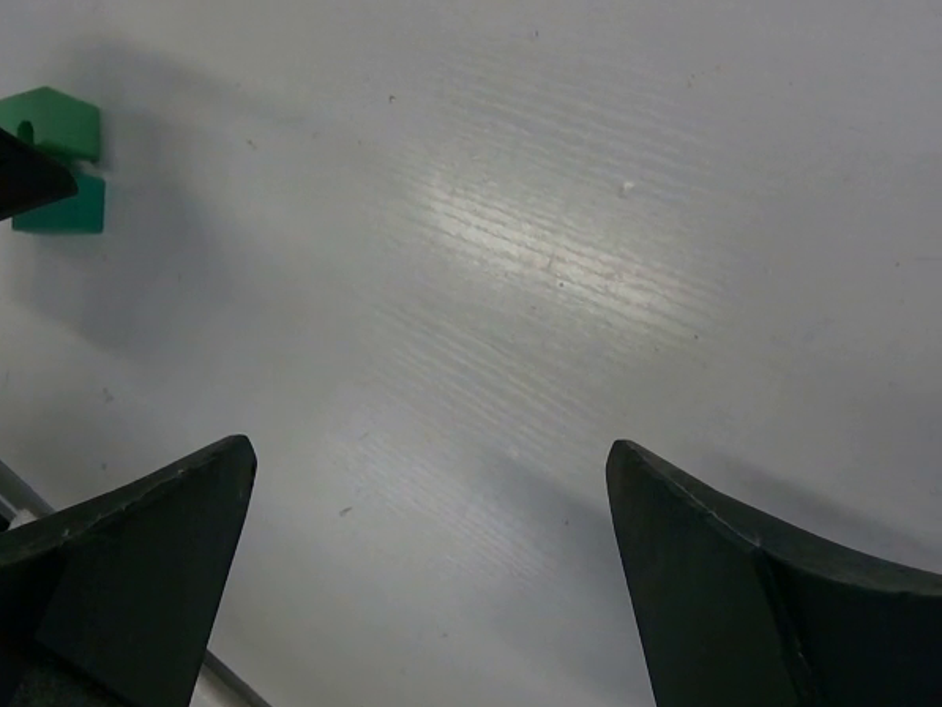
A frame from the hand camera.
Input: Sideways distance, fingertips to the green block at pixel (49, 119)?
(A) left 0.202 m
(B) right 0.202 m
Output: (A)
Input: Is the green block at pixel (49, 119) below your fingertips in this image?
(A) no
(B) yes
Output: (A)
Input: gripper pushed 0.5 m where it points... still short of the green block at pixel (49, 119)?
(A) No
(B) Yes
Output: (A)
